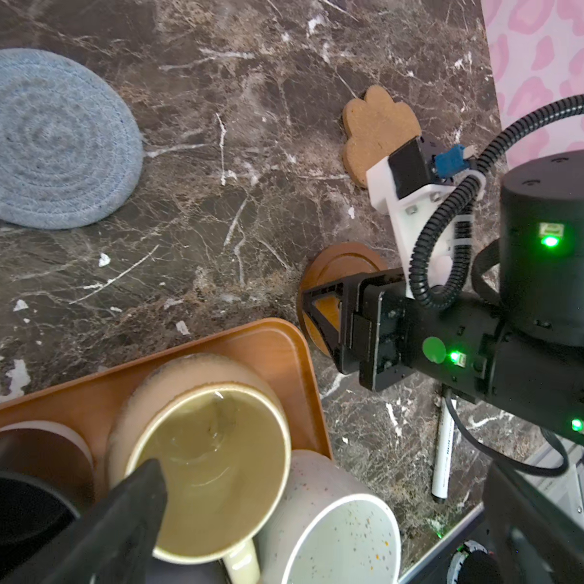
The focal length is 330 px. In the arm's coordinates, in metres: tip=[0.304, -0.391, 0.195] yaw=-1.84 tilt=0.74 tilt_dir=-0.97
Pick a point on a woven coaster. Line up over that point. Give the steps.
Woven coaster: pixel (36, 138)
Where the gripper would land: (195, 380)
Gap right in the image ≈ -0.101 m
Gap up in the image ≈ 0.152 m
Image right, in the arm's axes = (cos(yaw), sin(yaw)) = (cos(-1.84), sin(-1.84)) = (-0.266, -0.964)
Image up, in the arm's axes = (-sin(yaw), cos(yaw)) = (0.964, -0.266)
Move = gap right * image right + gap up * image up = -0.101 * (-0.266, -0.964) + 0.152 * (0.964, -0.266) = (0.173, 0.057) m
New position = tip + move = (0.304, -0.391) + (0.173, 0.057) = (0.477, -0.334) m
Length of the move = sqrt(0.173^2 + 0.057^2) = 0.182 m
Lined up before the move (within 0.02 m)? 0.182 >= 0.02, so no
